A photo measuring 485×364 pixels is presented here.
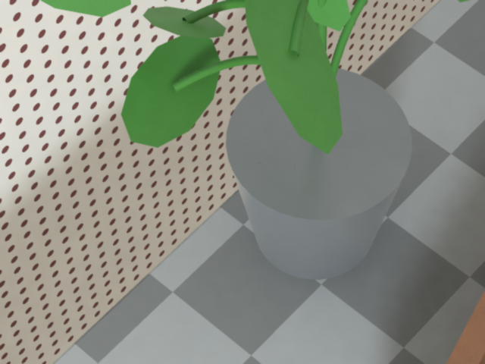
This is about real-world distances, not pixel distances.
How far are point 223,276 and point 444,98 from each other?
169 mm

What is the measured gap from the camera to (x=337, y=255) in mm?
769

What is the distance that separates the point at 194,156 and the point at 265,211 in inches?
18.32

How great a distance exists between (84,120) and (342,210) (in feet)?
1.12

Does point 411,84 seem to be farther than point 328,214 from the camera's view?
Yes

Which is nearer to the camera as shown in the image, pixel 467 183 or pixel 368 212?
pixel 368 212

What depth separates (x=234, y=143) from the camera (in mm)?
746

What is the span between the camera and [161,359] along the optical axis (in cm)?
77.4

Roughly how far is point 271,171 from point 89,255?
1.445 ft

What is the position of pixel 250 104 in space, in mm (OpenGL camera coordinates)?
(4, 39, -759)

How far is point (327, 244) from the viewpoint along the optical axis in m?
0.75

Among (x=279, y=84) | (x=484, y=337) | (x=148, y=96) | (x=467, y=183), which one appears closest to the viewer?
(x=279, y=84)

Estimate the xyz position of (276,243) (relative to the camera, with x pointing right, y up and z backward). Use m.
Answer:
(0.017, -0.031, -0.767)

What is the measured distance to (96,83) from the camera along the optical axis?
1.01 meters

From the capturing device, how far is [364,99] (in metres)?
0.76

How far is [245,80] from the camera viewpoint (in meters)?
1.19

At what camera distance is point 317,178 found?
0.73 meters

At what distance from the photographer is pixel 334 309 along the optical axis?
0.79 meters

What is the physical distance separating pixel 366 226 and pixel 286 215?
0.152 ft

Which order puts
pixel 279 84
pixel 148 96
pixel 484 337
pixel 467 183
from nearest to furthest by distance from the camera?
pixel 279 84 < pixel 148 96 < pixel 484 337 < pixel 467 183

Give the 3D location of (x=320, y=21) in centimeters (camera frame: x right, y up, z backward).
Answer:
(3.3, 6.7, -63.7)

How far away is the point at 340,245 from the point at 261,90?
88 mm

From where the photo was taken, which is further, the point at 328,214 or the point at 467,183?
the point at 467,183
